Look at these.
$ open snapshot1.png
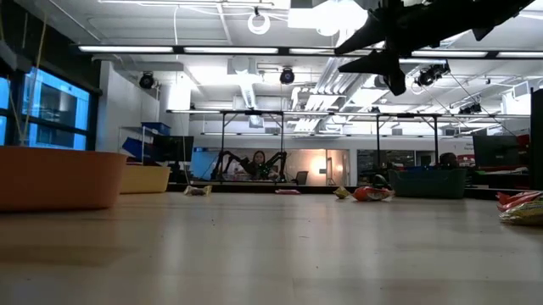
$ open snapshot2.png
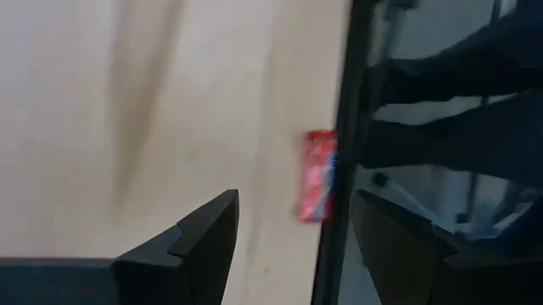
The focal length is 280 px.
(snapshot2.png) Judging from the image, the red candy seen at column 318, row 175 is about 6 cm long.
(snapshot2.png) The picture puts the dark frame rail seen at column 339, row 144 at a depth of 19 cm.
